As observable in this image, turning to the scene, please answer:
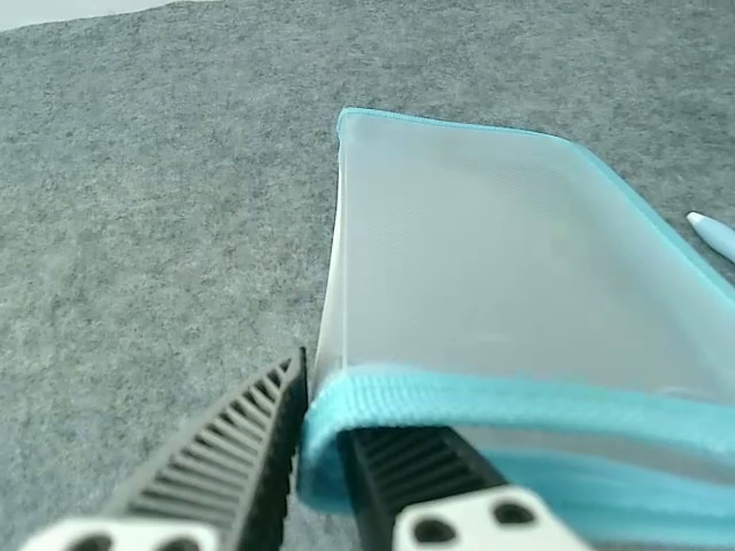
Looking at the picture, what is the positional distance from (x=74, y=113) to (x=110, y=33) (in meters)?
0.073

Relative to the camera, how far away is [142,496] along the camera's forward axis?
0.262ft

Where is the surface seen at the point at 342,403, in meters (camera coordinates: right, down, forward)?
(-0.005, 0.025, 0.103)

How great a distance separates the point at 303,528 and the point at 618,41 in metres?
0.299

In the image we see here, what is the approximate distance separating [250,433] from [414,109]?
225 millimetres

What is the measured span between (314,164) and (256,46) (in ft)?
0.349

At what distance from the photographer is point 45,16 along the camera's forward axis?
35.2 cm

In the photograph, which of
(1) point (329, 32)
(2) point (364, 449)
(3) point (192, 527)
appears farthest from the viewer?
(1) point (329, 32)

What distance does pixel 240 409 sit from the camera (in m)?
0.104

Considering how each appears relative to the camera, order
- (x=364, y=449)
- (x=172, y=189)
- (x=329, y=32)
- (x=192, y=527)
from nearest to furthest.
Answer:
1. (x=192, y=527)
2. (x=364, y=449)
3. (x=172, y=189)
4. (x=329, y=32)

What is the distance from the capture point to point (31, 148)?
0.290 metres

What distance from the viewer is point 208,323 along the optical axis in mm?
227

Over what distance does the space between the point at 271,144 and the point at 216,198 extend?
0.140 feet

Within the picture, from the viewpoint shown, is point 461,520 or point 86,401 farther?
point 86,401

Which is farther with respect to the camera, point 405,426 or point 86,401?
point 86,401

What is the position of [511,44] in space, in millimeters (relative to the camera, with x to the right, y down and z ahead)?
(84, -136, 302)

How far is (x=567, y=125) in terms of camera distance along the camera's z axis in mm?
268

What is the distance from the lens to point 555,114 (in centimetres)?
27.2

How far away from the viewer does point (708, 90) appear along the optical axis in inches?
10.70

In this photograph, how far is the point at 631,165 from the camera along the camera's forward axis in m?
0.252

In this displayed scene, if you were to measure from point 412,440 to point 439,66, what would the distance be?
0.253 metres

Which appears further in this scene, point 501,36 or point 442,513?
point 501,36

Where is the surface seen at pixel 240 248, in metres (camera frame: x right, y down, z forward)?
(-0.060, -0.014, 0.245)
